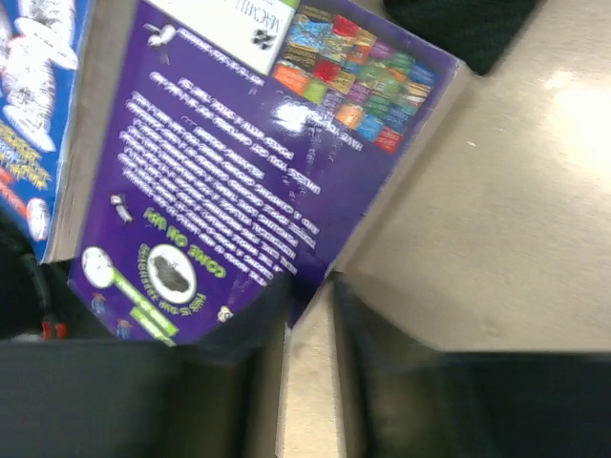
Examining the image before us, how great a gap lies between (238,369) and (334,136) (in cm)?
8.7

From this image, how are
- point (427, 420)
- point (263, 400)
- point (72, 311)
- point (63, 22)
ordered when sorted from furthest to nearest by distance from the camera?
point (72, 311) > point (63, 22) > point (263, 400) > point (427, 420)

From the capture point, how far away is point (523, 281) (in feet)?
0.43

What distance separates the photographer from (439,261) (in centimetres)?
14.3

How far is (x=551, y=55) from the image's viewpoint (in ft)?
0.37

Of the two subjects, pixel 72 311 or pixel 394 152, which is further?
pixel 72 311

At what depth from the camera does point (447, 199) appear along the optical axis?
0.14 meters

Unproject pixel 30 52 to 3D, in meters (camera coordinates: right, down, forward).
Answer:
(-0.134, -0.086, 0.175)

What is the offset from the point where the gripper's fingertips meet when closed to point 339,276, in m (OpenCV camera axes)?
(0.011, -0.003, -0.012)

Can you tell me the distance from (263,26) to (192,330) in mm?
132

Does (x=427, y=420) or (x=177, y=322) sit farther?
(x=177, y=322)

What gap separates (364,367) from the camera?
0.228 ft

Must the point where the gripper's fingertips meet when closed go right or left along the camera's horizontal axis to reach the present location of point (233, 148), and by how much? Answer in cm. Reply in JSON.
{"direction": "left", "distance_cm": 2.9}

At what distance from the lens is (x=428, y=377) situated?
0.138ft

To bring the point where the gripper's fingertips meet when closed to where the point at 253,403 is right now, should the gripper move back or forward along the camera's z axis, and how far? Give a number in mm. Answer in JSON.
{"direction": "back", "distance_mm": 75}

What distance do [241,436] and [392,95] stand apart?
10.0 centimetres

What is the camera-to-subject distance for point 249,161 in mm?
142

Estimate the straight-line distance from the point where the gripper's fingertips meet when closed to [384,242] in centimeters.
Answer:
3.3

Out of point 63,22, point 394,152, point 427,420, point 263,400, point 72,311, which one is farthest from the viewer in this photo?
point 72,311

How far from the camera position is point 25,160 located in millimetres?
195

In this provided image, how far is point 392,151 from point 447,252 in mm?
47

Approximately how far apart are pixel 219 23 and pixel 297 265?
3.64 inches

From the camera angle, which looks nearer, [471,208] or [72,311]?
[471,208]

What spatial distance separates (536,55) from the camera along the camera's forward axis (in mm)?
114

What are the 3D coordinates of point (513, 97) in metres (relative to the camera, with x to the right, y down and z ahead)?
(0.064, -0.044, 0.119)

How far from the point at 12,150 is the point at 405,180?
204mm

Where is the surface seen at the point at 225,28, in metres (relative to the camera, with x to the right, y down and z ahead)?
(-0.031, -0.074, 0.133)
